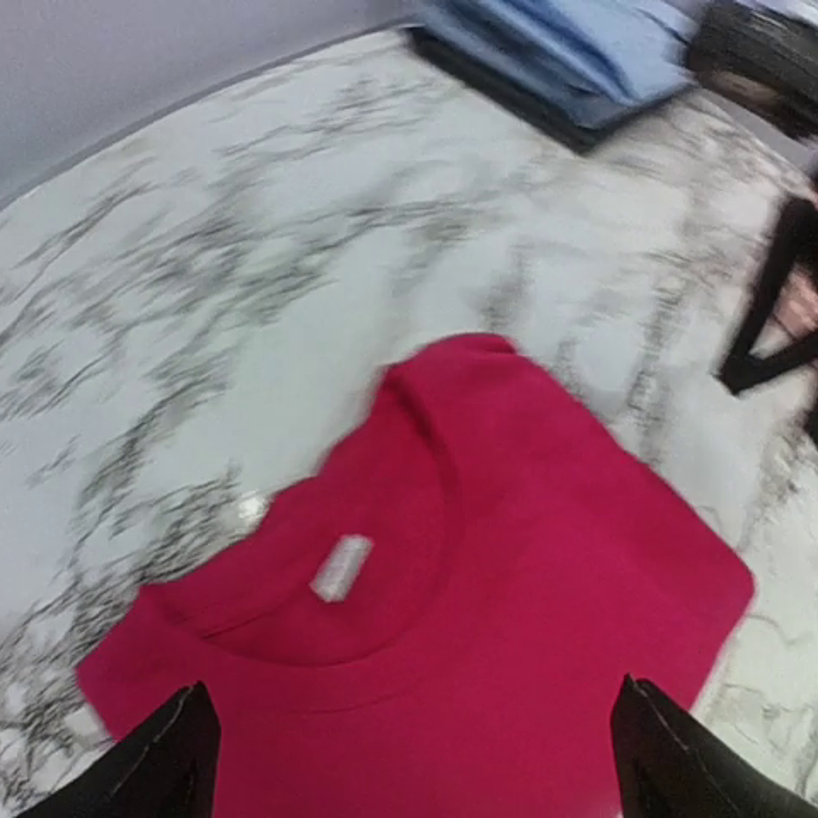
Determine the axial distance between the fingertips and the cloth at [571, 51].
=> approx. 379mm
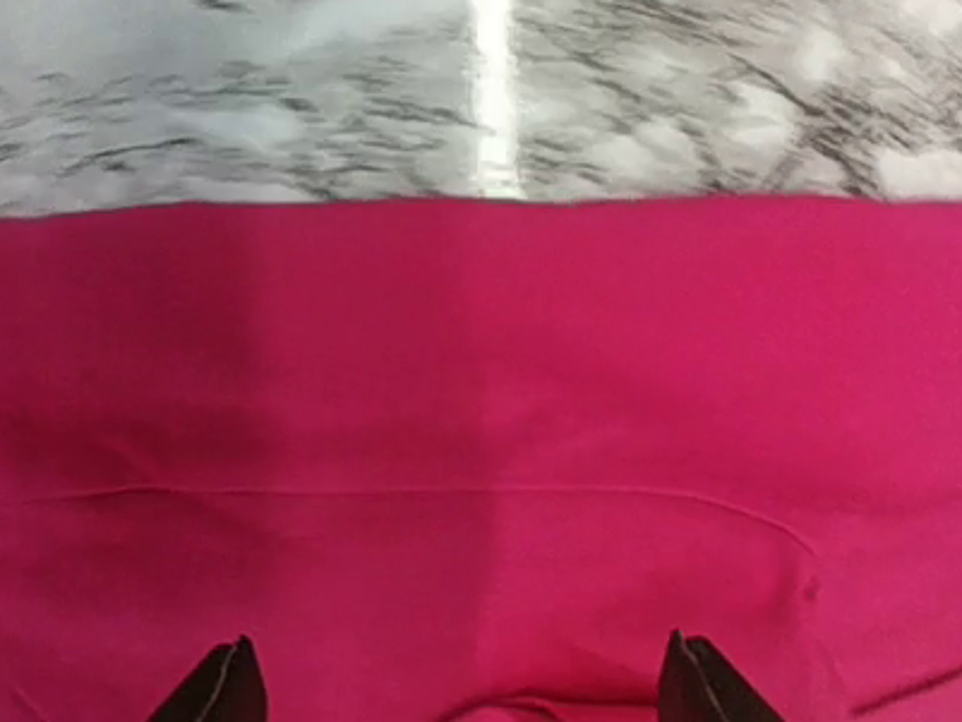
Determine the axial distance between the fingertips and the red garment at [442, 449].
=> approx. 75mm
